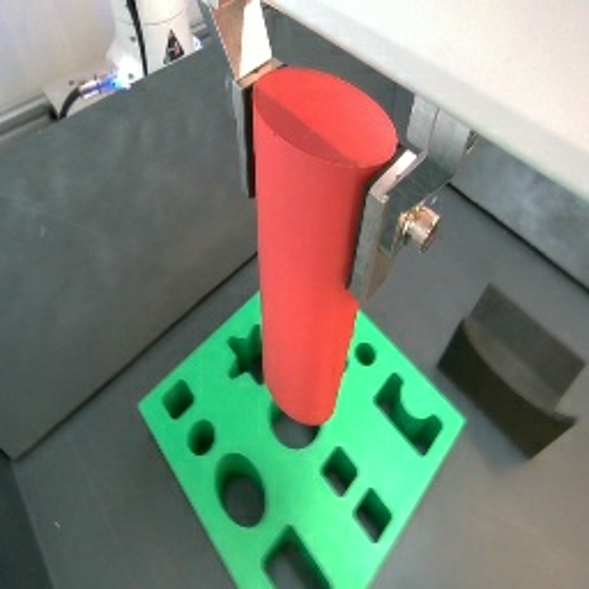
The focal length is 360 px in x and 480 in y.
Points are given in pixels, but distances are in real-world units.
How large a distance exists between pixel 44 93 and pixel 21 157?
493 mm

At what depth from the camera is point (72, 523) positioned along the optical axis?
35.3 centimetres

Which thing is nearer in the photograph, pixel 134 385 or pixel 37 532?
pixel 37 532

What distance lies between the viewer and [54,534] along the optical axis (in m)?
0.35

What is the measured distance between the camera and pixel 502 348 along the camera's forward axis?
433mm

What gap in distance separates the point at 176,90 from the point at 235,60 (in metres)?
0.31

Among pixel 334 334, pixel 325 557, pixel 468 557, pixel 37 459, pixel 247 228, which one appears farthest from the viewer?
pixel 247 228

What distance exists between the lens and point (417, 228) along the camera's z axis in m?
0.12

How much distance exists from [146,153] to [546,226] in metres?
0.54

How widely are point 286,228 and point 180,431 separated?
0.26 metres

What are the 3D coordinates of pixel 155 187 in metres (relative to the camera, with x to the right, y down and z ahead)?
(-0.157, -0.097, 0.426)

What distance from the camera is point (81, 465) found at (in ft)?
1.24

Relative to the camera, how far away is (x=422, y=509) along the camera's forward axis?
0.36m

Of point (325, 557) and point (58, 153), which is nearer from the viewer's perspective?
point (325, 557)

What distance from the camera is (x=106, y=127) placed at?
1.237ft

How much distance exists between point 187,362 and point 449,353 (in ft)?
0.97

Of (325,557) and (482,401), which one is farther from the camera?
(482,401)

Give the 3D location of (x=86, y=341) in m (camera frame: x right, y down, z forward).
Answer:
(-0.226, 0.038, 0.402)

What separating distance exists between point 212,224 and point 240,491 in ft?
0.83

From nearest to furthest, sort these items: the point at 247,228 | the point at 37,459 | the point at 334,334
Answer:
1. the point at 334,334
2. the point at 37,459
3. the point at 247,228

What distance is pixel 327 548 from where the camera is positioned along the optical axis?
303mm

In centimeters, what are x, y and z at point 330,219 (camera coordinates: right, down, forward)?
(1.6, -2.1, 13.2)

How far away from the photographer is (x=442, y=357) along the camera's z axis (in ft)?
1.41
